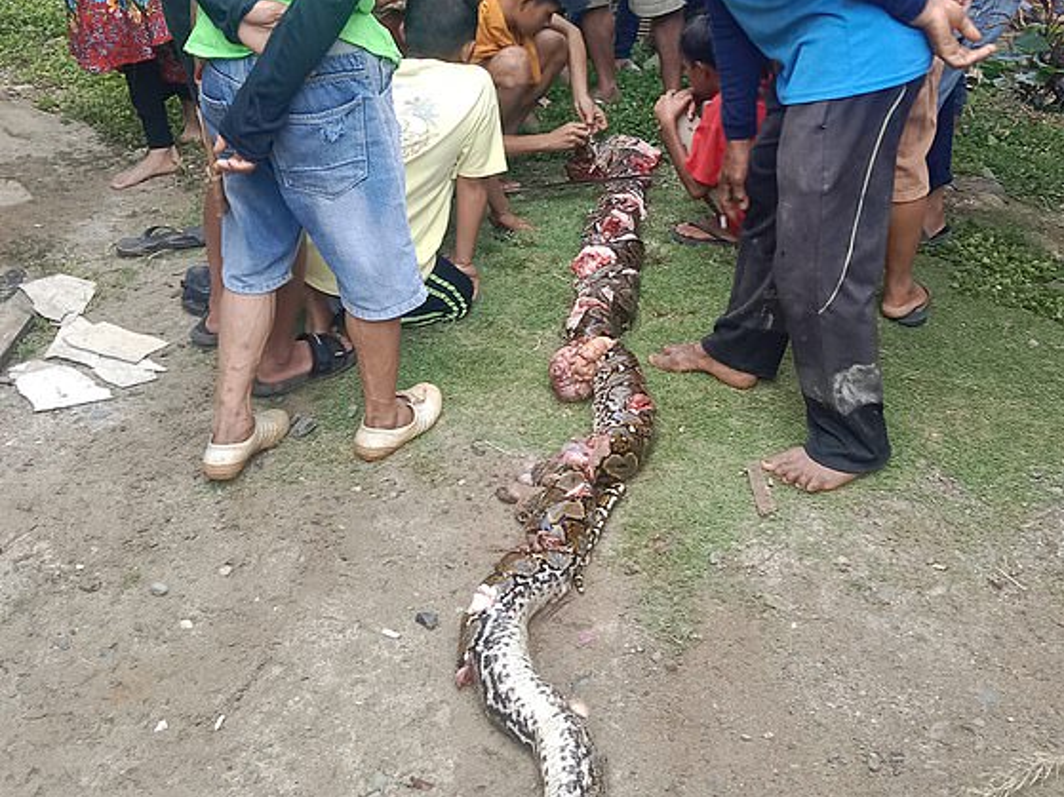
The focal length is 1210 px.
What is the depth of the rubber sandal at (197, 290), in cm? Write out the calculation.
Edges: (195, 264), (195, 317)
True span ≈ 20.1 cm
Span in the image = 317 − 264 = 53 px
Distance = focal length × true span / span in the image = 1210 × 20.1 / 53 = 458.9 cm
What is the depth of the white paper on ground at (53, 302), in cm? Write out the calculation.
Edges: (22, 292), (95, 292)
True span ≈ 28.3 cm
Span in the image = 95 − 22 = 73 px
Distance = focal length × true span / span in the image = 1210 × 28.3 / 73 = 469.1 cm
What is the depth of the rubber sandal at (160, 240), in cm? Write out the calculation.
Edges: (115, 247), (203, 235)
True span ≈ 37.5 cm
Span in the image = √((203 − 115)² + (247 − 235)²) = 89 px
Distance = focal length × true span / span in the image = 1210 × 37.5 / 89 = 509.8 cm
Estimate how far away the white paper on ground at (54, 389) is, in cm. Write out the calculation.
Edges: (20, 397), (106, 387)
True span ≈ 28.9 cm
Span in the image = √((106 − 20)² + (397 − 387)²) = 87 px
Distance = focal length × true span / span in the image = 1210 × 28.9 / 87 = 401.9 cm
